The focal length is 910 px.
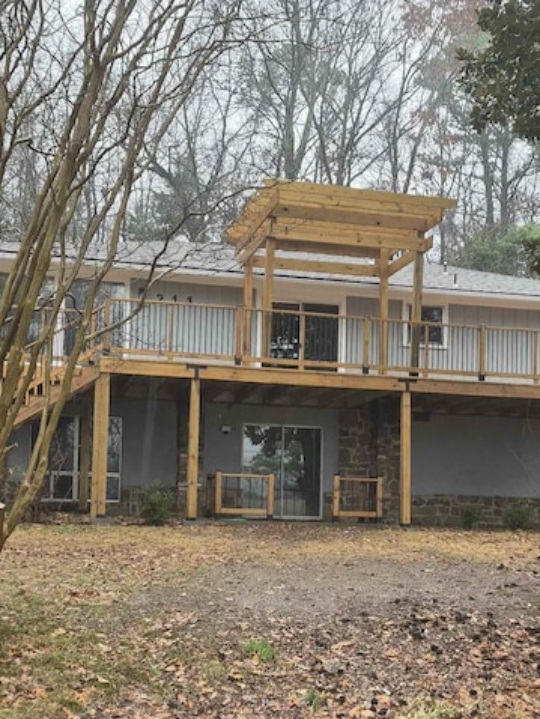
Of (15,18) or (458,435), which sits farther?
(458,435)

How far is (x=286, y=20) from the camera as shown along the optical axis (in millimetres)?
7962

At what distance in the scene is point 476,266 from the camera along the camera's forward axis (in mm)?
28984

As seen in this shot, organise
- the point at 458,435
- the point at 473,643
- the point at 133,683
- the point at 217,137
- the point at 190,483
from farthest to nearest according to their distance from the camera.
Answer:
the point at 217,137
the point at 458,435
the point at 190,483
the point at 473,643
the point at 133,683

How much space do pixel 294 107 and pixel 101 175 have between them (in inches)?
707

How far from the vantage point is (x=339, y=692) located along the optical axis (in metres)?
6.13

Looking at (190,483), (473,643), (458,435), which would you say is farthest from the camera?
(458,435)

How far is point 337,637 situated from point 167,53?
196 inches

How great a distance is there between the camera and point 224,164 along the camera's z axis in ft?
80.0

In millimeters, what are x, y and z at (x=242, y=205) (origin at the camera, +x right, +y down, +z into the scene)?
(-465, -2663, 16319)

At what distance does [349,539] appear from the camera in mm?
13485

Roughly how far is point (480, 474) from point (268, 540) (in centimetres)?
669

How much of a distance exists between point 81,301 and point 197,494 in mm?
5344

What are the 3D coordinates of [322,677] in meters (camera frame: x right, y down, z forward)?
(0.38, 2.32, 6.40)

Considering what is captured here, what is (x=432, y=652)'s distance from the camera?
23.0 ft

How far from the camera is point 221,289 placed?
18.5 m

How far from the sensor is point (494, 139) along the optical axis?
3165 cm

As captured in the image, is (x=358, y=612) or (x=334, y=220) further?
(x=334, y=220)

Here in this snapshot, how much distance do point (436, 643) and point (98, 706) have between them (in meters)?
2.92

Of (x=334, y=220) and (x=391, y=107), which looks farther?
(x=391, y=107)

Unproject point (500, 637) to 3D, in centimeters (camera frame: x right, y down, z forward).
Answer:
(197, 237, 750)

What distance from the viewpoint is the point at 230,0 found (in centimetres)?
831

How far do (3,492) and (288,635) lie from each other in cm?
967
